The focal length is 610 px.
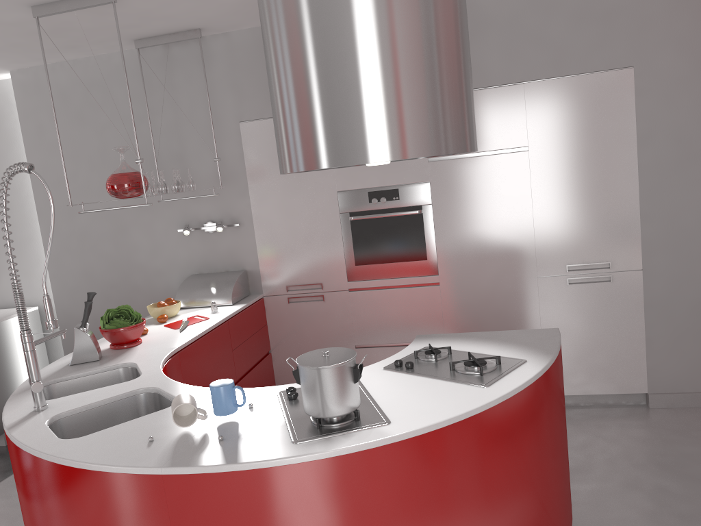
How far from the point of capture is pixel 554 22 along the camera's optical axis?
11.4 feet

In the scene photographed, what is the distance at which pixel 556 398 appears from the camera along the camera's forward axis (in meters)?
2.26

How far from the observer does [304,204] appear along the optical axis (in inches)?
156

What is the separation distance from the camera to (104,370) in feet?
9.14

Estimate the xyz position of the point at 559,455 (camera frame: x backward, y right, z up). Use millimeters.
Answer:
(-2283, 786, -725)

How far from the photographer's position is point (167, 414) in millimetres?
2110

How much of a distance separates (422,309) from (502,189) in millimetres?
908

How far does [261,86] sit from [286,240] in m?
1.00

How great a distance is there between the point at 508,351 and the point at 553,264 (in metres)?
1.52

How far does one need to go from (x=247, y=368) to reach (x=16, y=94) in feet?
8.42

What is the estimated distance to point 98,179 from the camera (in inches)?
168

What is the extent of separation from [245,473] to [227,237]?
2.63 meters

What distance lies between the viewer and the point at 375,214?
385 cm

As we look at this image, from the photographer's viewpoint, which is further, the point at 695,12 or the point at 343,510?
the point at 695,12

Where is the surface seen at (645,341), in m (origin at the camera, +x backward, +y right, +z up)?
(-3.67, 1.78, -0.47)

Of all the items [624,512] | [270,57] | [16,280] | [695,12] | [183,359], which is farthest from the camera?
[695,12]

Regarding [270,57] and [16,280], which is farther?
[16,280]

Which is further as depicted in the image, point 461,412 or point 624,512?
point 624,512

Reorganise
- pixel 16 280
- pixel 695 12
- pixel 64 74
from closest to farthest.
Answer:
pixel 16 280 → pixel 695 12 → pixel 64 74

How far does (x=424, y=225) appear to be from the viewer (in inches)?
151

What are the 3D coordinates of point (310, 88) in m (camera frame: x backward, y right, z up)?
(-1.70, -0.11, 0.49)

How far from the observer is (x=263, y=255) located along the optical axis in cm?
410

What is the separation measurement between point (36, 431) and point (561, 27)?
3296 millimetres
